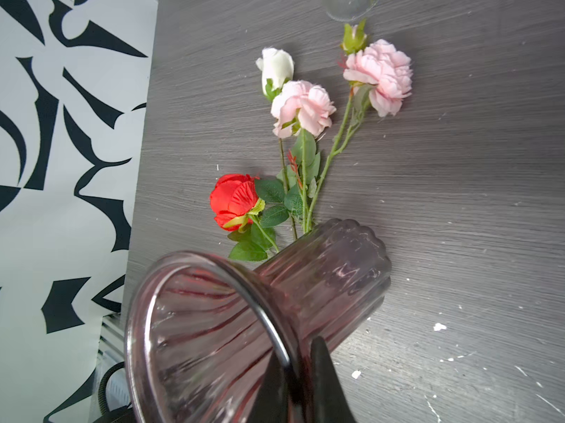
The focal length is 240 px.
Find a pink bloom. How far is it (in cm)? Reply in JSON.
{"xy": [377, 66], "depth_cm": 22.5}
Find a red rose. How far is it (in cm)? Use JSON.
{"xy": [236, 203], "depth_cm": 31.5}
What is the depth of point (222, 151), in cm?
40.5
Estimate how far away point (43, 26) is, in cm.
42.8
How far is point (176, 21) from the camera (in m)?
0.501
